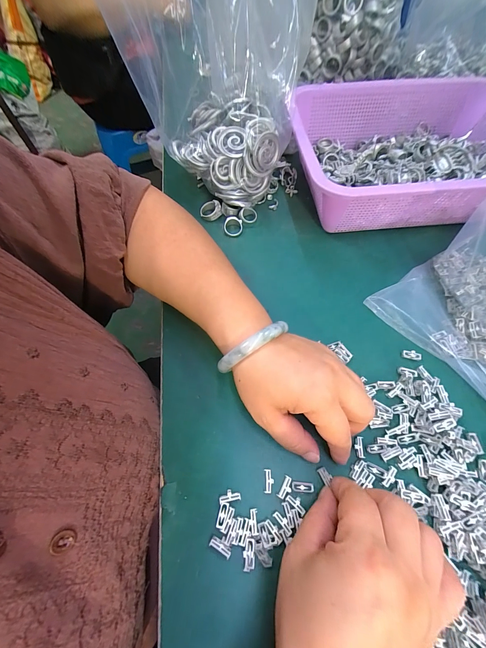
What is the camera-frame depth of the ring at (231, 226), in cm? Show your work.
Opposite edges: (233, 215), (233, 237)
Real size across the line of sight ≈ 2.8 cm
Size in the image = 237 - 215 = 22 px
Focal length ≈ 270 px
Depth = focal length · real size / size in the image = 270 · 2.8 / 22 = 34.4 cm
